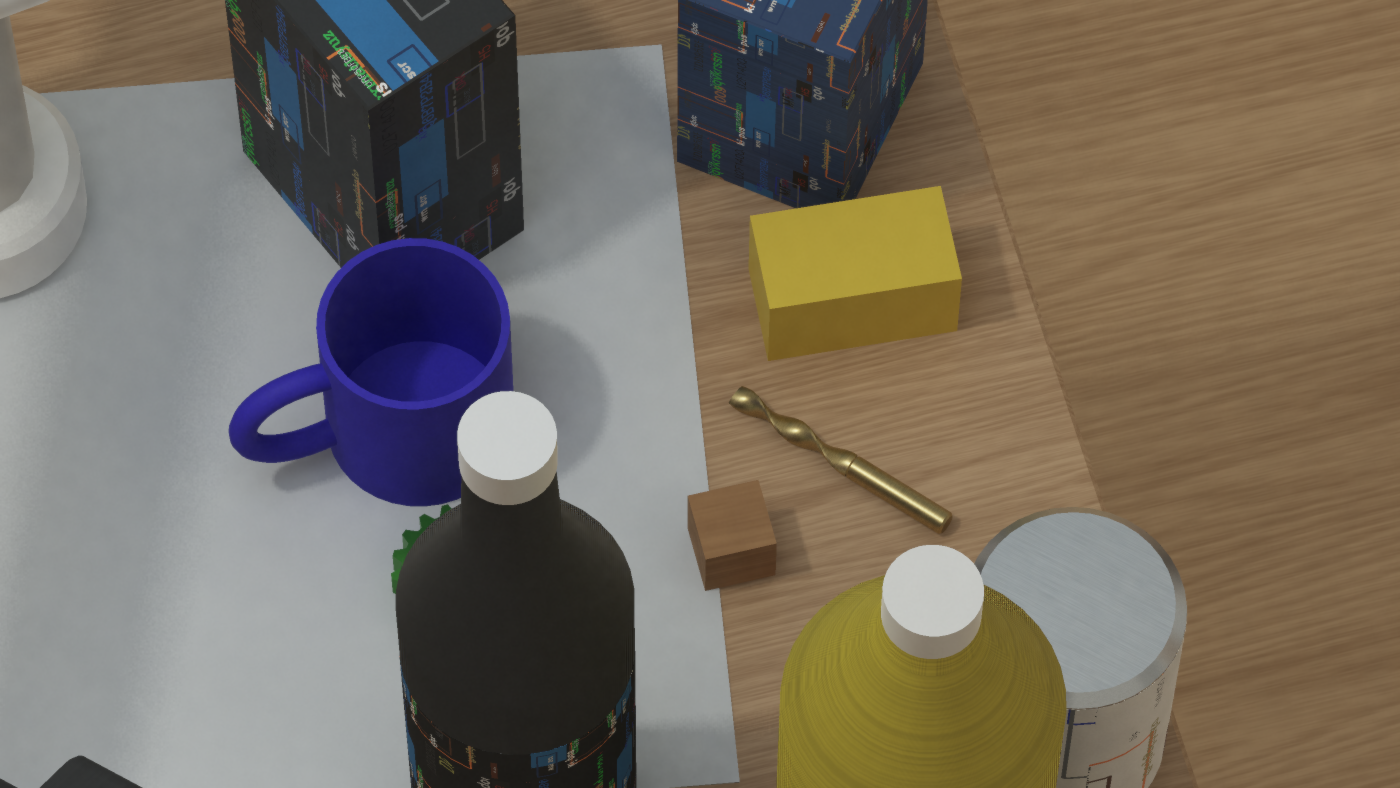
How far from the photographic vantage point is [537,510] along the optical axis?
188.9 cm

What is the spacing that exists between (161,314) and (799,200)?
0.233m

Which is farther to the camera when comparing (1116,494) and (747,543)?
(1116,494)

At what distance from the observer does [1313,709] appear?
3.035 meters

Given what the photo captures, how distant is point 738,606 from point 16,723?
0.255 metres

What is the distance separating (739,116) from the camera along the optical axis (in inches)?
86.97

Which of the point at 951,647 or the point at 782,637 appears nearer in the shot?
the point at 951,647

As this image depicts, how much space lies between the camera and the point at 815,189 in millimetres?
2231

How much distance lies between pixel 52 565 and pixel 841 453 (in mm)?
281

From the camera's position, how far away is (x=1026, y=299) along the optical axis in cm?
223.4

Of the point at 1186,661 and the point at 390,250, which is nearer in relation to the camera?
the point at 390,250

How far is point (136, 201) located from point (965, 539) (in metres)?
0.327

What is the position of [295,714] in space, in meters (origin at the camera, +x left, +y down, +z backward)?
(0.140, 0.111, -2.157)

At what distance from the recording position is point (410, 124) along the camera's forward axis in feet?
6.957

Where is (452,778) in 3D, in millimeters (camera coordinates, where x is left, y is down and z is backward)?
(80, 125, -2020)

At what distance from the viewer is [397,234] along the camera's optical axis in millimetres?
2179

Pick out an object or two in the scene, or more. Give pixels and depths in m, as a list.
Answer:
- can (1099, 634): 2.052 m
- mug (393, 371): 2.214 m

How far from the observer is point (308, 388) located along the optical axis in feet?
7.028
